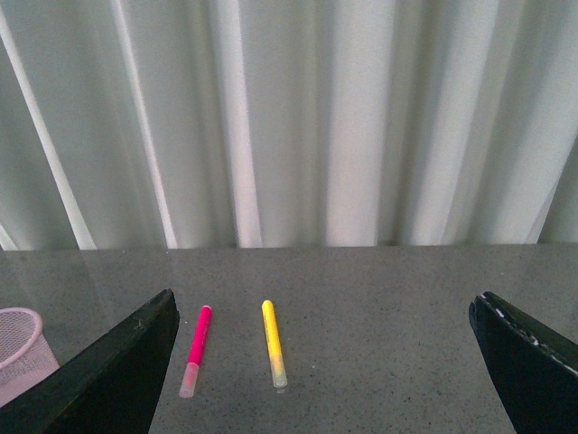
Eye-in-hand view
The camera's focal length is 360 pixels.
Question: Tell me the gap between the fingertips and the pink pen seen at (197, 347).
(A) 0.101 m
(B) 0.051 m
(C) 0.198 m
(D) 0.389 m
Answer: (D) 0.389 m

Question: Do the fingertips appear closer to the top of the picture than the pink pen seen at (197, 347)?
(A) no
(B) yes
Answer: (B) yes

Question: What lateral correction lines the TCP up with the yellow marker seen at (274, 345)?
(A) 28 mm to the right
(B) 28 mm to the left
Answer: (B) 28 mm to the left

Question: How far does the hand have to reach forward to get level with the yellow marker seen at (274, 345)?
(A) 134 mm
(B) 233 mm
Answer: (B) 233 mm

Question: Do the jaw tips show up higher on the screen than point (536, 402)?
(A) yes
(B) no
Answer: (A) yes

